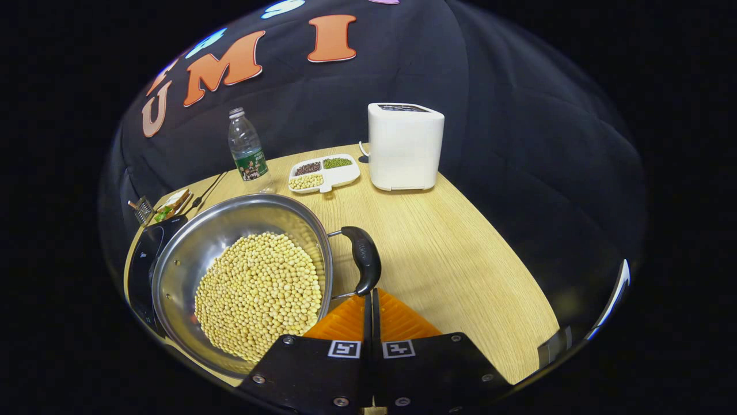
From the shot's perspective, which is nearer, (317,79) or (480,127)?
(317,79)

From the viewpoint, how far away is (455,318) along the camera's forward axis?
14.9 centimetres

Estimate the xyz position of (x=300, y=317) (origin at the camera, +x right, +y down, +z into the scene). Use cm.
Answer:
(-7.1, 12.7, 15.7)

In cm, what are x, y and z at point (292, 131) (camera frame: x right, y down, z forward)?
(-26.3, -31.7, 55.2)

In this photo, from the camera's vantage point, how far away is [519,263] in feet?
0.617

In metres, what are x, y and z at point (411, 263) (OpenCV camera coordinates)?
(0.053, 0.071, 0.215)

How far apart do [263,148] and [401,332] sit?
2.326ft

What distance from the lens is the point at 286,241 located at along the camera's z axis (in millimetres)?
245

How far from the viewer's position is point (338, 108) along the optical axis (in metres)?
0.535

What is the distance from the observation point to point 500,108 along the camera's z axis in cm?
41.3

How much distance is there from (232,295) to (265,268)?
0.224 feet

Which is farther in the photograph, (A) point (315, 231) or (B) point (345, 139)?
(B) point (345, 139)

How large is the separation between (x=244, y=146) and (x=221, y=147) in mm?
414

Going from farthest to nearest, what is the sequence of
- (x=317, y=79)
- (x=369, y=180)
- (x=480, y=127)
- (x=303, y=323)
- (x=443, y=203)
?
(x=480, y=127) → (x=317, y=79) → (x=369, y=180) → (x=443, y=203) → (x=303, y=323)

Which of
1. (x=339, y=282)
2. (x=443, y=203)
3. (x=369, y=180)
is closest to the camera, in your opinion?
(x=339, y=282)

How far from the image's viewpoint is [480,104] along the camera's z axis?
46.7cm

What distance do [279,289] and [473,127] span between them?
2.554 ft

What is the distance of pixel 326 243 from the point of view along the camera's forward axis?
0.534ft

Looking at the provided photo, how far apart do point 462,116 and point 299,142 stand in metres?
0.631

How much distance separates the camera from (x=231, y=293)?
17.2 centimetres

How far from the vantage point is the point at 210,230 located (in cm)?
21.6

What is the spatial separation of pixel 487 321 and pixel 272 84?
2.645 feet

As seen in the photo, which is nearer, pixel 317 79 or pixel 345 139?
pixel 317 79
